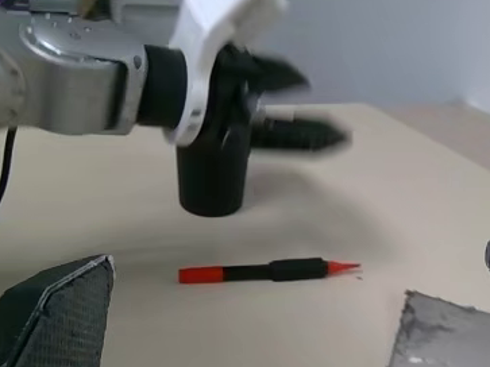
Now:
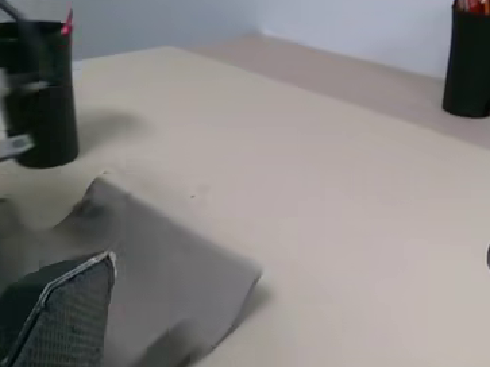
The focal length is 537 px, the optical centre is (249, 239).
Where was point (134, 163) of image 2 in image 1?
[294, 229]
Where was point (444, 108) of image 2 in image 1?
out of view
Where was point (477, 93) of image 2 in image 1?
out of view
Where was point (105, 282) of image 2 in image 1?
on the gripper
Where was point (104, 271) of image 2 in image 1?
on the gripper
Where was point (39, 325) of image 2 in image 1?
on the gripper
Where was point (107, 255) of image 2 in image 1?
on the gripper
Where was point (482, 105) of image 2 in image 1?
out of view
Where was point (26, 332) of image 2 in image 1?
on the gripper
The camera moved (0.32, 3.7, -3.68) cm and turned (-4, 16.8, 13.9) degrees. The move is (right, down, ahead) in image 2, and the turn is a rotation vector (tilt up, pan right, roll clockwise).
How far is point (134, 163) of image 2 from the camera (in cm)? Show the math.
Match in image 1: (294, 229)
Lens distortion: small
Without the rotation = (294, 229) rotated by (4, -16.8, -13.9) degrees = (128, 200)
Disparity in y = 200 - 163 = 37 px
Pixels from centre = 200 - 239 = -39 px
Depth = (focal length × move down - pixels from centre × move ahead) / disparity = (537 × 3.7 - (-39) × (-3.68)) / 37 = (1986.9 - 143.52) / 37 = 1843.38 / 37 = 49.8 cm
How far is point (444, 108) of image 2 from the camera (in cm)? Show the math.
Match in image 1: out of view, so can't triangulate
Depth by eye ≈ 64.0 cm
